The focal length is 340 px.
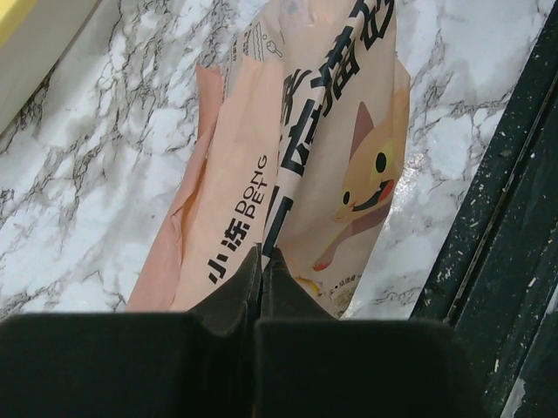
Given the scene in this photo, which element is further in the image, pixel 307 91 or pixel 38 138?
pixel 38 138

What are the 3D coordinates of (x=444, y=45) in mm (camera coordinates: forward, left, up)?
(302, -146, 150)

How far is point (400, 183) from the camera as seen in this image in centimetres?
29.1

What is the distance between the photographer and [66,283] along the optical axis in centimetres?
28.5

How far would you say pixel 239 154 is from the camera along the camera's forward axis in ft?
0.60

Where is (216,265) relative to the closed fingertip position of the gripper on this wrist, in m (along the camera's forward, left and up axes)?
(0.018, 0.025, -0.007)

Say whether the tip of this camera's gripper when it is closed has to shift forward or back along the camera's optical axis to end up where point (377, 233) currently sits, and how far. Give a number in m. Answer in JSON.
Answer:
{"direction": "forward", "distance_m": 0.076}

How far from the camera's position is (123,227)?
0.948ft

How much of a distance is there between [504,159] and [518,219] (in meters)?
0.05

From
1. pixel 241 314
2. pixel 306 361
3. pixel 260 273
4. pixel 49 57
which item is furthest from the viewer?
pixel 49 57

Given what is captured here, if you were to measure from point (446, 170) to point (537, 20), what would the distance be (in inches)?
6.40

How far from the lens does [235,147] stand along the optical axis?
0.19m

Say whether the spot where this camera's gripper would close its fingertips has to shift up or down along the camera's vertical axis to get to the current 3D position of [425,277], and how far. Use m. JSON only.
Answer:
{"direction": "down", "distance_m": 0.035}

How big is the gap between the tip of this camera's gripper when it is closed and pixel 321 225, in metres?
0.03

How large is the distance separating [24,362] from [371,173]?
161 millimetres

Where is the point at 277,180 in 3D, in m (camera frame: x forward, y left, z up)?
(0.123, 0.001, 0.012)

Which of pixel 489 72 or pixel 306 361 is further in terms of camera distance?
pixel 489 72

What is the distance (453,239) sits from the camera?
0.30 meters

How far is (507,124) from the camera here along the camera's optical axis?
0.977 ft

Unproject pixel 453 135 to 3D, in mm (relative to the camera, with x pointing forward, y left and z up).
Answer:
(295, -150, 68)

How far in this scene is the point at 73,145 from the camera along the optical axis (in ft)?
0.97

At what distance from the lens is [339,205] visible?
0.544 ft

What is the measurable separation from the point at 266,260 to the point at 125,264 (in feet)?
0.67

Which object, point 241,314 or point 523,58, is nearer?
point 241,314

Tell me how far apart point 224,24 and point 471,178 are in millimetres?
256

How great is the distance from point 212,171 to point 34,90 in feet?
0.72

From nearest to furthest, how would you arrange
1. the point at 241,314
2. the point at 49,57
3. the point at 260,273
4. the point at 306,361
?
the point at 306,361
the point at 241,314
the point at 260,273
the point at 49,57
